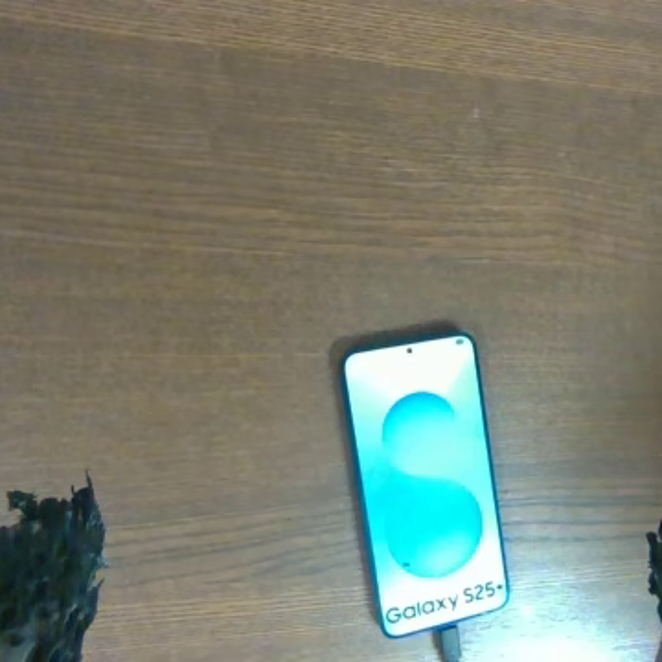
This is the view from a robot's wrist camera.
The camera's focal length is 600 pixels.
remaining fingertip advance to the phone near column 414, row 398 = 20.1 centimeters
the phone side-to-side offset from the jaws = 1.4 centimeters to the right
